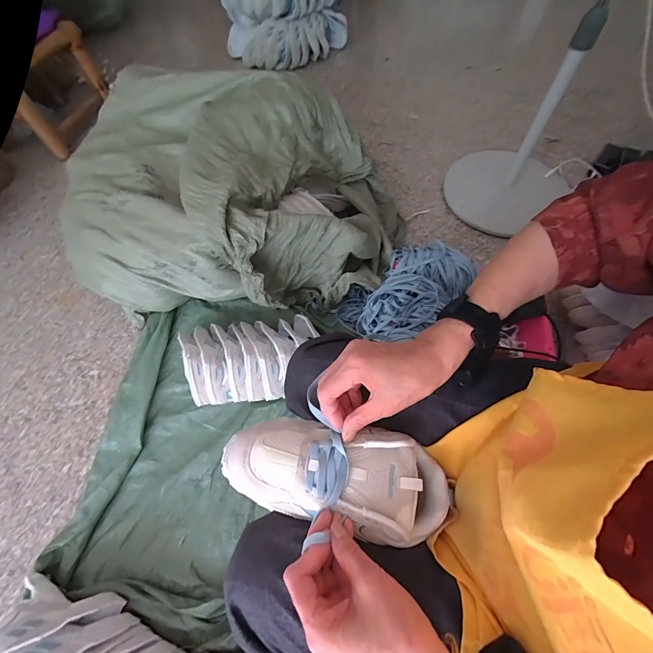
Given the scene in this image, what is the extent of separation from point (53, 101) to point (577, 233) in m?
1.979

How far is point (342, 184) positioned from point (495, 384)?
2.594 ft

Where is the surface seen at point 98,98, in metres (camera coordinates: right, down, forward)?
(-0.873, -0.875, 1.277)

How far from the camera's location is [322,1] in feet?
4.390

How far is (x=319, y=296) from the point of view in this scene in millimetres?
923

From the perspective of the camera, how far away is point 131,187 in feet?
2.472

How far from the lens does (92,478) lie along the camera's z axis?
0.736 metres

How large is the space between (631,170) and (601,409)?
23.2cm

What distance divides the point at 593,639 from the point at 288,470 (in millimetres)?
249

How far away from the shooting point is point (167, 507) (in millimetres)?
718

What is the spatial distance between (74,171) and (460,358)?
1.028m

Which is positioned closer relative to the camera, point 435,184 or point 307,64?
point 435,184

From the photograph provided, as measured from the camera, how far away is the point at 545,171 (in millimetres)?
1252

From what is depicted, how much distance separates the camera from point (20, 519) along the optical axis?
0.725 metres

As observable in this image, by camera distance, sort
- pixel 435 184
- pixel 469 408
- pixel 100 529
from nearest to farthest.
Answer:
pixel 469 408, pixel 100 529, pixel 435 184

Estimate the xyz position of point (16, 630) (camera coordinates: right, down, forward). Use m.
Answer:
(-0.503, 0.493, 0.541)

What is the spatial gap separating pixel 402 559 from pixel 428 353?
0.216 m

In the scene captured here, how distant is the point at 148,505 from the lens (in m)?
0.718

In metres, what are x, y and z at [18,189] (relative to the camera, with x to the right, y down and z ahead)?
(-1.092, -0.486, 1.183)

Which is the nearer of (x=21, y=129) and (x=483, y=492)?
(x=483, y=492)

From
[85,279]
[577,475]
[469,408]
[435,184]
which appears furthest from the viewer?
[435,184]

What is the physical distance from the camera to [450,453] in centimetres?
36.6

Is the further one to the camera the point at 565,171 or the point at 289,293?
the point at 565,171
